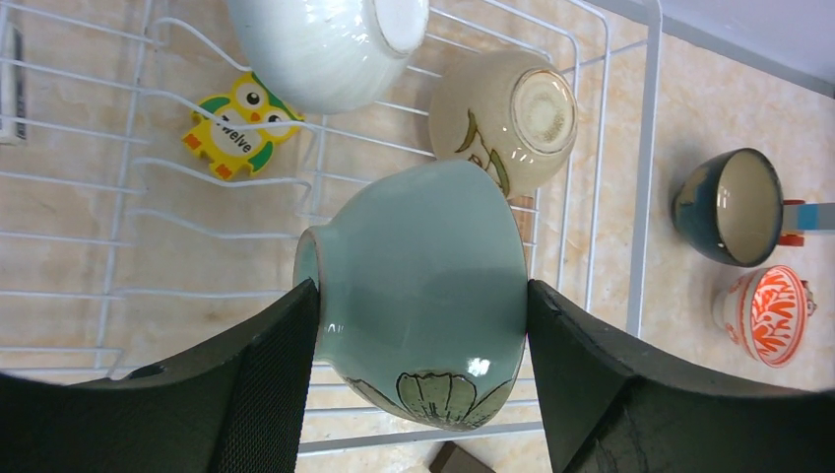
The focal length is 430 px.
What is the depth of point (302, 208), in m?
0.308
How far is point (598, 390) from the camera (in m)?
0.087
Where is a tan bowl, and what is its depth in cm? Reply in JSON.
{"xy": [502, 108], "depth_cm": 27.9}
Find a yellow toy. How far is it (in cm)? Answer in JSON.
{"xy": [233, 148], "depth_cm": 27.2}
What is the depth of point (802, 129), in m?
0.612
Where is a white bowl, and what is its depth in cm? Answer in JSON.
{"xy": [329, 48], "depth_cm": 20.8}
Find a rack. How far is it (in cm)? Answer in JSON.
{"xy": [146, 165], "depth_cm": 26.7}
